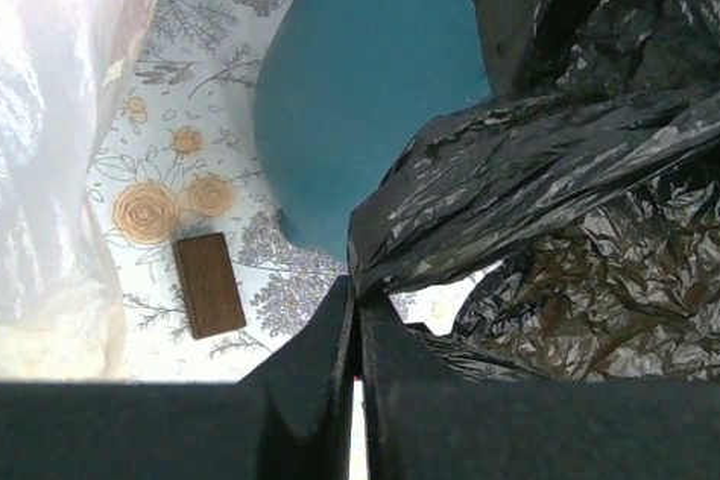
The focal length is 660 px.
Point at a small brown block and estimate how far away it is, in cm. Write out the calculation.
Pixel: (211, 295)
Edge pixels: (196, 238), (220, 333)
Size in pixels = √((220 - 196)² + (333 - 238)²) = 98 px
Actual size ≈ 5.9 cm
Distance = focal length · actual size / size in pixels = 660 · 5.9 / 98 = 39.7 cm
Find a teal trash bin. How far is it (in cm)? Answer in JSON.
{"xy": [372, 64], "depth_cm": 26.9}
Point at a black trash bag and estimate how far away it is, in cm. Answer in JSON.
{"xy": [699, 214], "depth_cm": 18.6}
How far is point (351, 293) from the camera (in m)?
0.130
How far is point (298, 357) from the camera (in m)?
0.095
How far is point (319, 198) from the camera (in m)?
0.365
